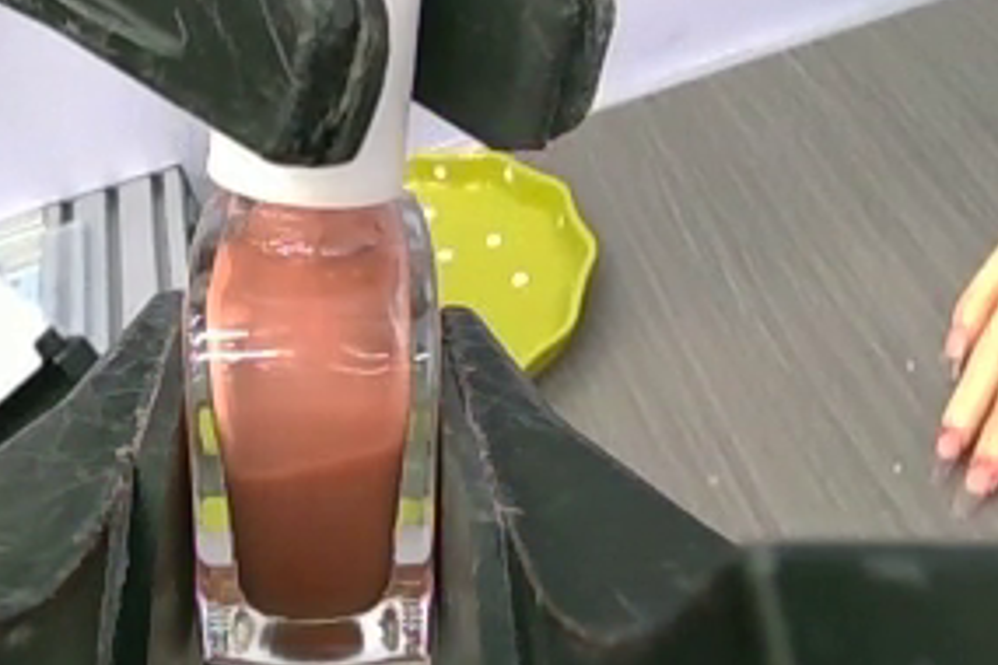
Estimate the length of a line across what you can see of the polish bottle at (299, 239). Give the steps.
True size ≈ 2.0 cm
Edges: (194, 239), (428, 239)
Size in the image = 428 - 194 = 234 px
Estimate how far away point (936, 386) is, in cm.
57.8
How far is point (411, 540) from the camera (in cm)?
11.2
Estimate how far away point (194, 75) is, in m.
0.102
